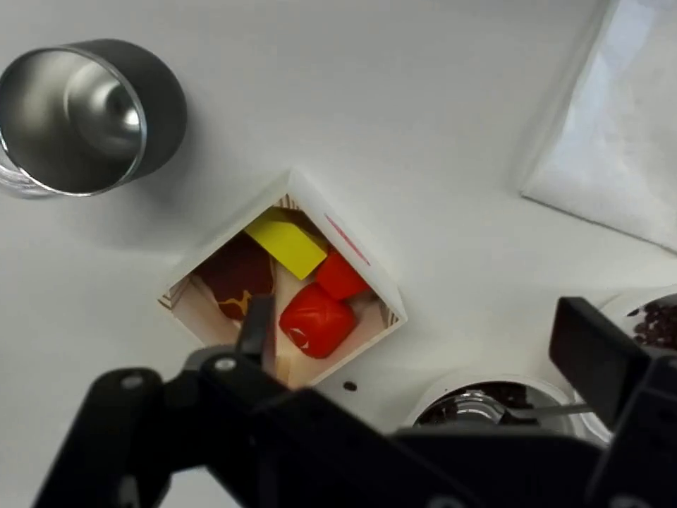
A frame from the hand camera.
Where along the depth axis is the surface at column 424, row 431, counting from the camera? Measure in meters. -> approximately 0.099 m
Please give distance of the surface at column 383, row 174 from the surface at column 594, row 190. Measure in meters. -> approximately 0.157 m
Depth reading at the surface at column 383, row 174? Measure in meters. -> approximately 0.396 m
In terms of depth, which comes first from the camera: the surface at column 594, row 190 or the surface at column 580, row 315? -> the surface at column 580, row 315
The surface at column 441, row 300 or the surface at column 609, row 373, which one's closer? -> the surface at column 609, row 373
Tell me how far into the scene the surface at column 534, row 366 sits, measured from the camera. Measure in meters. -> approximately 0.460 m
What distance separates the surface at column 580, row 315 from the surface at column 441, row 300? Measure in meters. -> approximately 0.290 m
